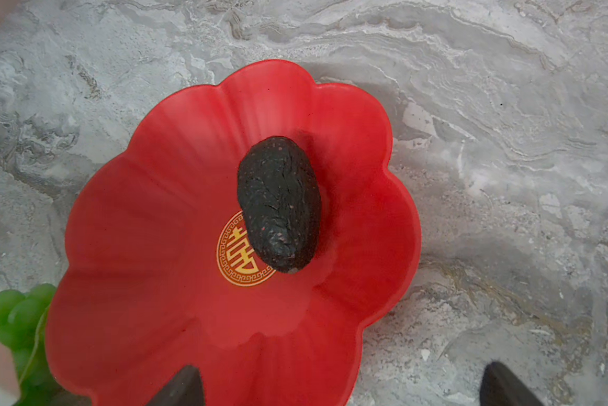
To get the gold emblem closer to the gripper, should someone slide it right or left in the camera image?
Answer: right
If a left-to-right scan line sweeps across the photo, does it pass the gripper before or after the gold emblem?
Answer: after
